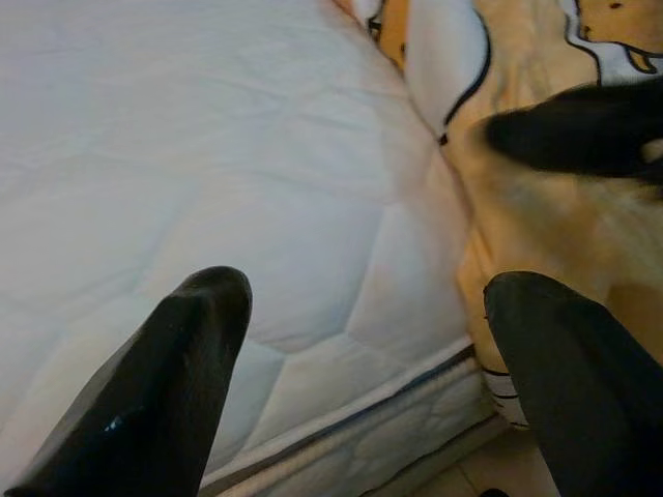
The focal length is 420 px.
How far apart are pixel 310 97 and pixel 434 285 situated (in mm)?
174

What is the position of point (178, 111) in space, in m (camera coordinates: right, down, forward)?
(-0.120, -0.108, 0.315)

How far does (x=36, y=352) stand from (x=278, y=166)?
0.172 m

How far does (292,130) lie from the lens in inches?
11.78

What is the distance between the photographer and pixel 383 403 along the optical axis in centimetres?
26.7

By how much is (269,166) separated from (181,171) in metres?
0.059

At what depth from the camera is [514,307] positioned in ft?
0.298

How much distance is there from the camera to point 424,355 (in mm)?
262

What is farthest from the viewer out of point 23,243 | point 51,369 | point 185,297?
point 23,243

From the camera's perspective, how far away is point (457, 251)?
0.844ft

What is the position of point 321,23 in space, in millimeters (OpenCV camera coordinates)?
(-13, -217, 388)

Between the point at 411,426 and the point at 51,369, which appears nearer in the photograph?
the point at 51,369

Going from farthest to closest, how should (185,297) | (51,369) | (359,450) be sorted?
1. (359,450)
2. (51,369)
3. (185,297)

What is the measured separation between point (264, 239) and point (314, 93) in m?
0.141

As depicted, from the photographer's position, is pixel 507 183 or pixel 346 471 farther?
pixel 346 471

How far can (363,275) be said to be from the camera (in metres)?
0.247

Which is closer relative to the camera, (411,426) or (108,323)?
(108,323)

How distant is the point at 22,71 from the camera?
354 millimetres

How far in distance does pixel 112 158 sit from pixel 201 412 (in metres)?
0.267

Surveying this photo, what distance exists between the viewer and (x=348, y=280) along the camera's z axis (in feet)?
0.805

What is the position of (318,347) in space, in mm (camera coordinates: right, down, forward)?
(-10, 53, 234)

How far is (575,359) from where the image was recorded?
0.224 feet

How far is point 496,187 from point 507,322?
0.500 feet
